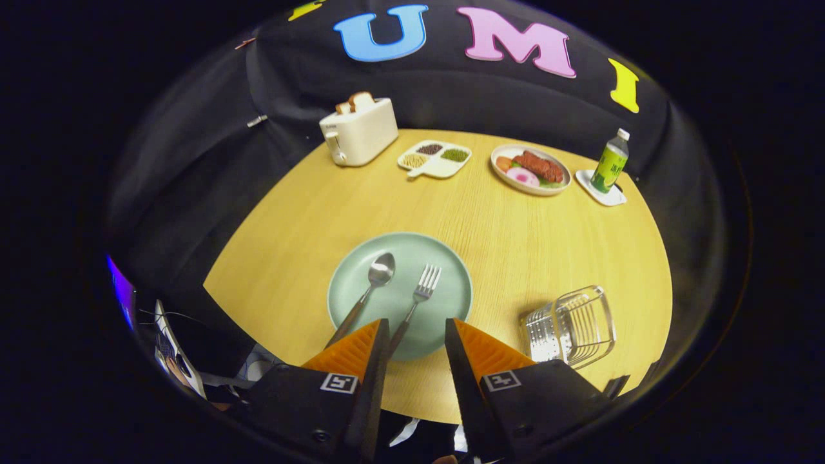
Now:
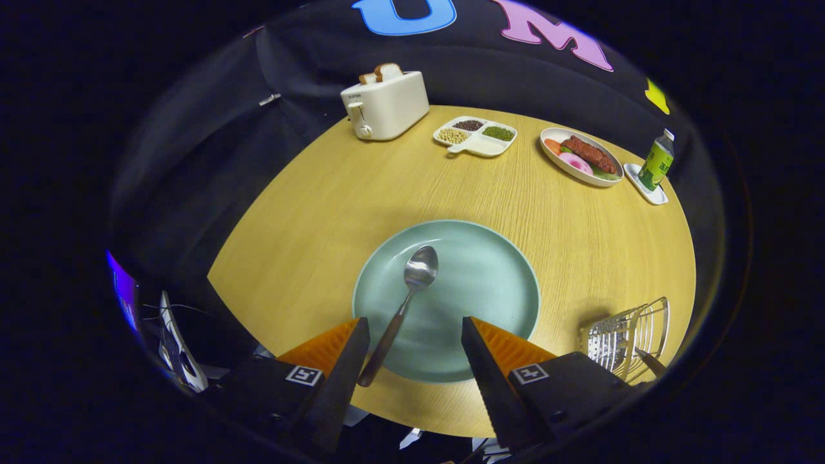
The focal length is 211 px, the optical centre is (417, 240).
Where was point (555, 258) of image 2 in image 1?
[494, 260]
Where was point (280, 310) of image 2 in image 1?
[270, 309]
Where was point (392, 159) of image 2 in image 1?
[362, 183]
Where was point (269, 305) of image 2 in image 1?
[261, 306]
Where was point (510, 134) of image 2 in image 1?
[465, 155]
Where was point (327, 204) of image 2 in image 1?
[309, 222]
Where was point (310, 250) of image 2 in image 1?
[295, 260]
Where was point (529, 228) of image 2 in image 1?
[471, 237]
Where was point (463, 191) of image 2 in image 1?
[418, 209]
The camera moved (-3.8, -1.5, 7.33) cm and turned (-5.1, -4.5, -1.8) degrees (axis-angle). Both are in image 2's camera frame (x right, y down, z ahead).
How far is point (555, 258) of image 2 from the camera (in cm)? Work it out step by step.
Match in image 1: (494, 260)
Lens distortion: too large to triangulate
Depth by eye ≈ 23.8 cm
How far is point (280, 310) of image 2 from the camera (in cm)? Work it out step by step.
Match in image 1: (270, 309)
Lens distortion: too large to triangulate
Depth by eye ≈ 26.3 cm
